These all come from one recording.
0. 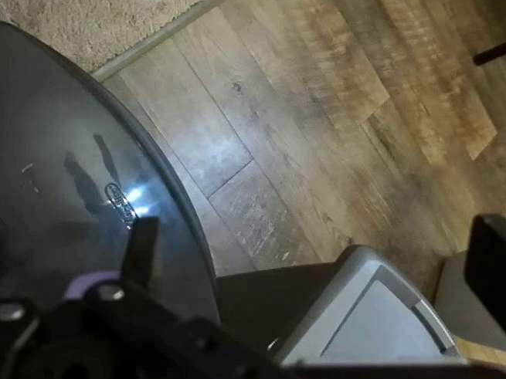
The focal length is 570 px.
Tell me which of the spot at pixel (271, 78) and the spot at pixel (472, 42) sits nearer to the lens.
The spot at pixel (271, 78).
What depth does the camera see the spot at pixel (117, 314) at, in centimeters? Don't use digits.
Eleven centimetres.
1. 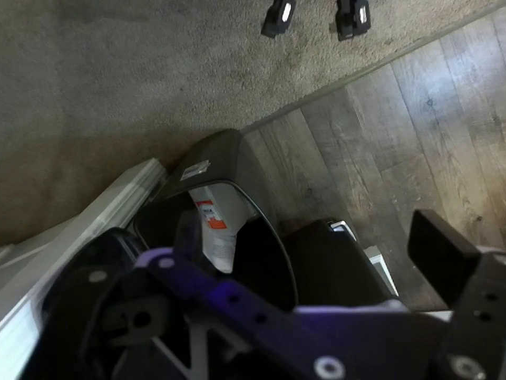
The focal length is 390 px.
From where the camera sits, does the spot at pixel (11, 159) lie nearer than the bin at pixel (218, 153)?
No.
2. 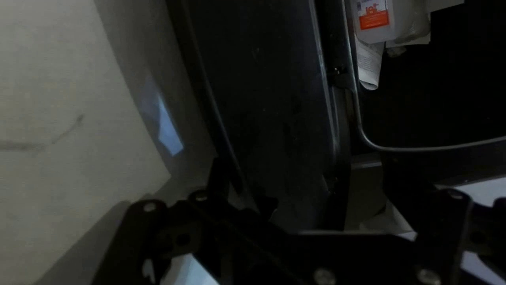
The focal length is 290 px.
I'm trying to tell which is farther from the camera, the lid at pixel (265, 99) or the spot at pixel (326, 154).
The spot at pixel (326, 154).
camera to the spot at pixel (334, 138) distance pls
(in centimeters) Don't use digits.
Forty-two centimetres.
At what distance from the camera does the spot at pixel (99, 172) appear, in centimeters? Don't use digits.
Eleven centimetres.
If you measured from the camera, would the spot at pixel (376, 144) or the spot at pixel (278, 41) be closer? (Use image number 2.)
The spot at pixel (278, 41).
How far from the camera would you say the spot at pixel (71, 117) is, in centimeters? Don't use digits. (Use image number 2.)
Ten centimetres.
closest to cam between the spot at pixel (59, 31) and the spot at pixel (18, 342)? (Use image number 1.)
The spot at pixel (18, 342).
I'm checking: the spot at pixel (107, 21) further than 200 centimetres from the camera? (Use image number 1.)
No.
